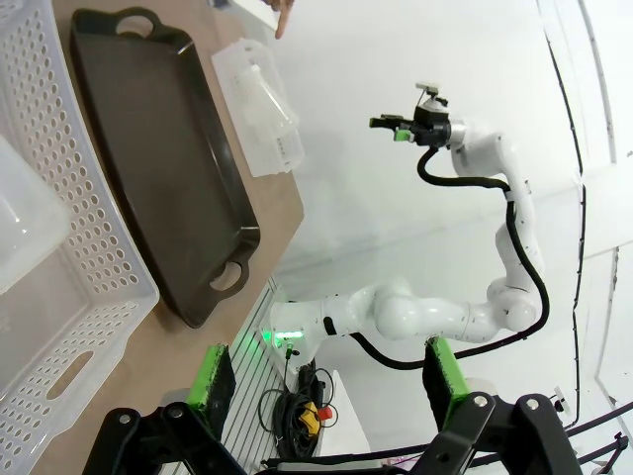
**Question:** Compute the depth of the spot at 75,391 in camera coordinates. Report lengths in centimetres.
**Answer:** 17.1

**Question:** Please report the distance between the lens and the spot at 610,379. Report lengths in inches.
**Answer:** 74.3

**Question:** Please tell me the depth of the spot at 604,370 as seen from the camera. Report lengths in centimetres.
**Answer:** 186.7

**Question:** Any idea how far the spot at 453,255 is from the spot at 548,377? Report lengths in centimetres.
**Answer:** 123.6

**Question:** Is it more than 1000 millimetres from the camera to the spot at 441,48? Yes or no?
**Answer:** yes

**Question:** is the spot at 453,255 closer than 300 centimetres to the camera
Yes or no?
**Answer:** yes

